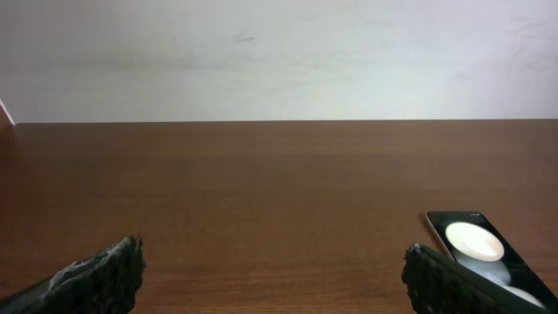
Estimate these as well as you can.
[request] Measure the sideways offset of the phone from the jaws. In mm, please.
[reply] right by 218
[request] remaining end effector advance to the phone, in mm? Digits only.
[reply] 168
